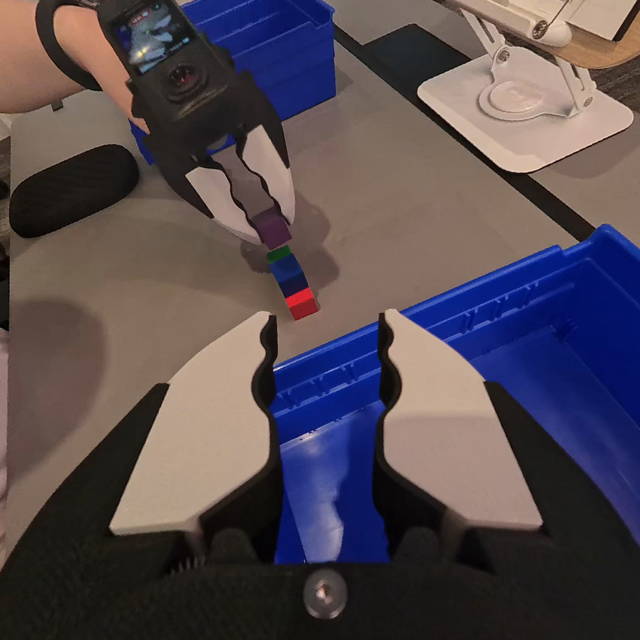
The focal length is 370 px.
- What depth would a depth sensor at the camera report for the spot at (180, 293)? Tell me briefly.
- I'd say 42.0 centimeters.
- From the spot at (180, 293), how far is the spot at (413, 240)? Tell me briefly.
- approx 26.1 centimeters
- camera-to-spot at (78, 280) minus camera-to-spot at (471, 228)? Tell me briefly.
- 7.8 centimeters more distance.
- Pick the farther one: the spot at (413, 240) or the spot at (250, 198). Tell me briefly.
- The spot at (250, 198) is further.
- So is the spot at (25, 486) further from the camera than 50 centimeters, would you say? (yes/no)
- No
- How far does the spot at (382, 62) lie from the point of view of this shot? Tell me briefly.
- 58.0 centimeters.
